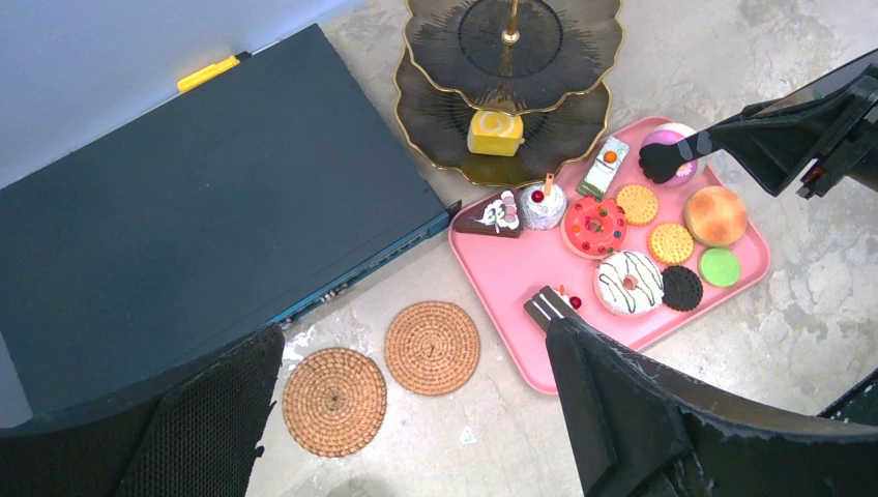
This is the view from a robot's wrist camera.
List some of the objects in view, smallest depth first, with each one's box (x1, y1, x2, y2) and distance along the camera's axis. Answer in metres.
- chocolate cake slice: [524, 286, 582, 331], 0.451 m
- round woven coaster: [283, 348, 386, 458], 0.454 m
- brown bun: [684, 185, 748, 246], 0.462 m
- chocolate cake slice: [452, 189, 523, 238], 0.463 m
- round woven coaster: [385, 301, 479, 396], 0.466 m
- white cupcake: [519, 179, 567, 231], 0.472 m
- black sandwich cookie: [662, 266, 703, 312], 0.473 m
- red donut: [561, 195, 626, 258], 0.473 m
- green macaron: [699, 247, 741, 288], 0.478 m
- round yellow cracker: [648, 223, 695, 265], 0.482 m
- yellow cake roll: [467, 111, 524, 156], 0.483 m
- pink tray: [449, 117, 770, 394], 0.486 m
- round yellow cracker: [615, 184, 658, 226], 0.494 m

